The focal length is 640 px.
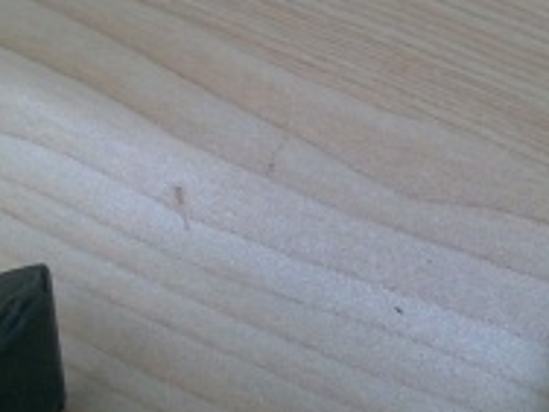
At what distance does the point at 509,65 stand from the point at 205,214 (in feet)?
0.231

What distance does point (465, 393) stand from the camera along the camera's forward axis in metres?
0.097

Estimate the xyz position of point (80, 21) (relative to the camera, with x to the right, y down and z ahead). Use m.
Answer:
(-0.042, -0.040, 0.140)

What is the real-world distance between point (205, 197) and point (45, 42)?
0.053m

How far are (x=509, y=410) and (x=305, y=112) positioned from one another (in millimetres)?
66

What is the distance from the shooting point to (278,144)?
0.122m

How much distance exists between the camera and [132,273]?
0.108 m

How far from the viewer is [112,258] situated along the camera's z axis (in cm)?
11.0

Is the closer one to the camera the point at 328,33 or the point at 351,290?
the point at 351,290

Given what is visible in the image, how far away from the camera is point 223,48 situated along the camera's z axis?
5.33 inches

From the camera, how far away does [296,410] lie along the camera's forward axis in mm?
95

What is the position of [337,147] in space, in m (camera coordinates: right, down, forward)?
(0.012, -0.011, 0.122)

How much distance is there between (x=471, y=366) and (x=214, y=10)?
9.2 cm

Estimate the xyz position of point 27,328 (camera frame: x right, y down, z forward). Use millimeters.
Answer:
(-29, 15, 75)

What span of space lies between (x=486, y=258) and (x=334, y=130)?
0.123 ft

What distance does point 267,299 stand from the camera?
4.14 inches

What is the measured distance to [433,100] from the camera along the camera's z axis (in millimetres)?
127

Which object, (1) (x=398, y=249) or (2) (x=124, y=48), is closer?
(1) (x=398, y=249)

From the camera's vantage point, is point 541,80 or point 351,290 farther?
point 541,80

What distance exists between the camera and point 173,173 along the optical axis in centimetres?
11.9
